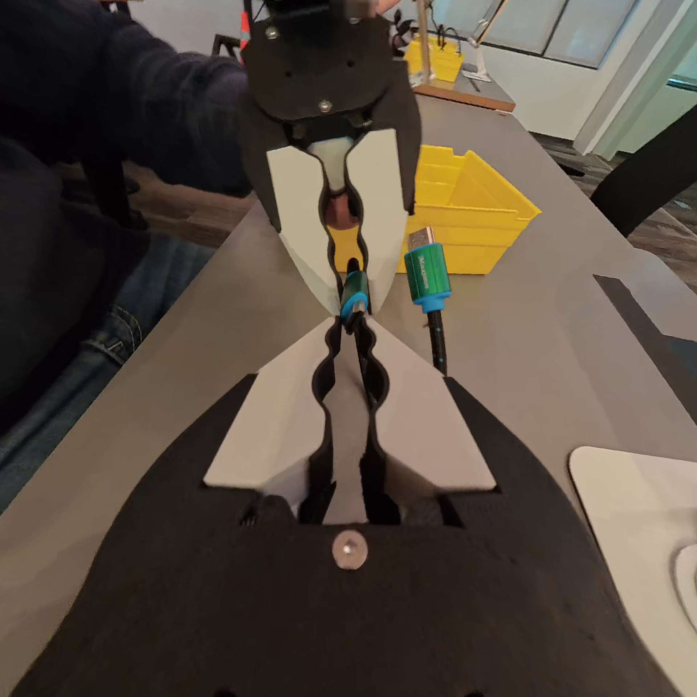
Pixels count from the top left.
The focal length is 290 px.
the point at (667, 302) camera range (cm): 47
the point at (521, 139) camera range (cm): 107
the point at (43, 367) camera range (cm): 22
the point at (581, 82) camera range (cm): 370
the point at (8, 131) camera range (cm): 26
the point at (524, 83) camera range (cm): 377
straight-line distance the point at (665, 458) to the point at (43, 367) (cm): 54
